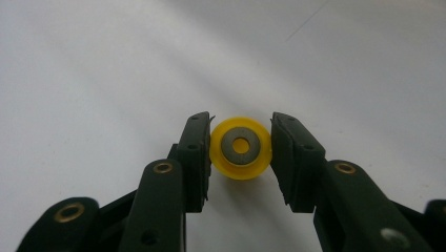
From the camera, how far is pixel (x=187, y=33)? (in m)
0.171 m

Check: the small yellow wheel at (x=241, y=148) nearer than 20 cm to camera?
yes

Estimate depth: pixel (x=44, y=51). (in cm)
16.7 cm

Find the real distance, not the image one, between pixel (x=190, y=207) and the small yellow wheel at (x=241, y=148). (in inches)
1.2 in

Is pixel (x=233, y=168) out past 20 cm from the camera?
no

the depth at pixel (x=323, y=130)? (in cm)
13.4 cm

